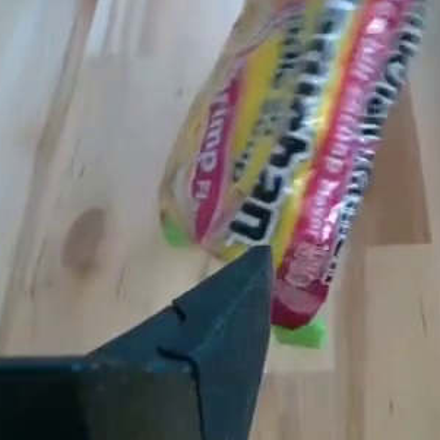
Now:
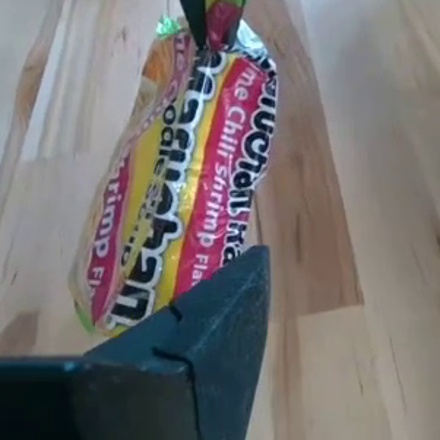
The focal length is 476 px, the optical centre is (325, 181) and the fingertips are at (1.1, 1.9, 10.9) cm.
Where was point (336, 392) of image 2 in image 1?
[400, 323]
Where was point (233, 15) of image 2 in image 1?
out of view
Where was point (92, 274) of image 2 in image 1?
[197, 187]
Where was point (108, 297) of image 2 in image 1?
[218, 213]
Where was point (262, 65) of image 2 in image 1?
out of view
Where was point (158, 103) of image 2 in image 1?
[276, 12]
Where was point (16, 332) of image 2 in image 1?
[86, 227]
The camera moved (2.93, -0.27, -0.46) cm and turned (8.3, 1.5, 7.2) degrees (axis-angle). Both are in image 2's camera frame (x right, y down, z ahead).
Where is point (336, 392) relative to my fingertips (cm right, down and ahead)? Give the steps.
Same point in image 1: (400, 323)
Lens distortion: small
Corrected for the turn = (400, 323) rotated by (-8.3, -1.5, -7.2) degrees = (414, 390)
Disparity in x = 414 - 336 = 78 px
Pixels from centre = 414 - 325 = 89 px
Depth = (focal length * move right - pixels from centre * move ahead) / disparity = (476 * 2.93 - 89 * (-0.46)) / 78 = (1394.68 - (-40.94)) / 78 = 1435.62 / 78 = 18.4 cm
Right of the camera = (x - centre x) * depth / focal length = (336 - 325) * 18.4 / 476 = 0.4 cm
Down from the camera = (y - centre y) * depth / focal length = (392 - 181) * 18.4 / 476 = 8.2 cm
From the fingertips = (right, down, depth) - fingertips = (0.4, 8.2, 18.4) - (1.1, 1.9, 10.9) = (-0.7, 6.3, 7.5) cm
Between the fingers? no
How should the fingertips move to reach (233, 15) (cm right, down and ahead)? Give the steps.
Same point in image 1: out of view, so can't triangulate
Depth by eye: about 14.1 cm
Right of the camera = (x - centre x) * depth / focal length = (233 - 325) * 14.1 / 476 = -2.7 cm
Down from the camera = (y - centre y) * depth / focal length = (15 - 181) * 14.1 / 476 = -4.9 cm
From the fingertips = (right, down, depth) - fingertips = (-2.7, -4.9, 14.1) - (1.1, 1.9, 10.9) = (-3.8, -6.8, 3.2) cm
Between the fingers? no
